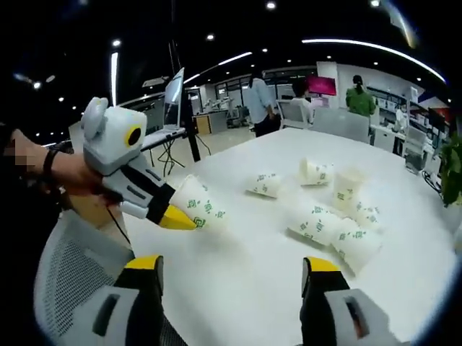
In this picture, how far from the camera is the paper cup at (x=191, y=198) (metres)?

0.188 m

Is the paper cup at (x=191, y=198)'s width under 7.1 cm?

Yes

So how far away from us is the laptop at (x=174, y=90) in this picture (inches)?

20.0 in

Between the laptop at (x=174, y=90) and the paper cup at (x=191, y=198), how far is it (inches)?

21.7 in

